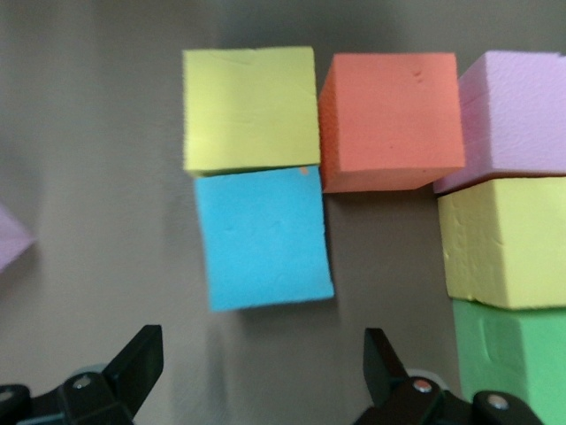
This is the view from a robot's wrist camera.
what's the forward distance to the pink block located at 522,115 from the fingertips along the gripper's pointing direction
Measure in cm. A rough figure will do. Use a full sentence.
Moving straight along its axis, the tool tip reaches the level of the pink block located at 522,115 after 1 cm.
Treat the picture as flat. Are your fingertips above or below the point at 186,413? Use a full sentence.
In the picture, the fingertips are above the point at 186,413.
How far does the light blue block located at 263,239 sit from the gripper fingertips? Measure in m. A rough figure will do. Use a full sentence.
Measured from the fingertips, the light blue block located at 263,239 is 0.05 m away.
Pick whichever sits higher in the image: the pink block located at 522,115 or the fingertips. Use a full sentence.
The pink block located at 522,115 is higher in the image.
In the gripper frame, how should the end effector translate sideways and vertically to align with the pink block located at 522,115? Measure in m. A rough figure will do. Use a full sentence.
The in-plane displacement from the gripper axis to the pink block located at 522,115 amounts to 0.12 m right and 0.11 m up.
